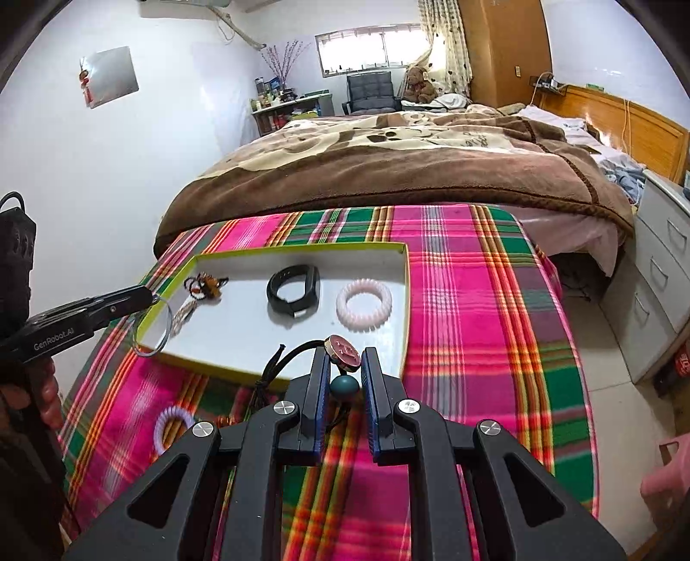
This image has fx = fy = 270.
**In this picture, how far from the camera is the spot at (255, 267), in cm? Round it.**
31 cm

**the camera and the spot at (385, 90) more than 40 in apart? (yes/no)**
Yes

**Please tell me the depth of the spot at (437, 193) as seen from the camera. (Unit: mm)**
603 mm

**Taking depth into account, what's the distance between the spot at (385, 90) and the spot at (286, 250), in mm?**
2668 mm

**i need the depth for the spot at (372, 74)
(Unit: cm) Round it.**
200 cm

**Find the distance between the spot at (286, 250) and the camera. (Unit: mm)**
292 mm

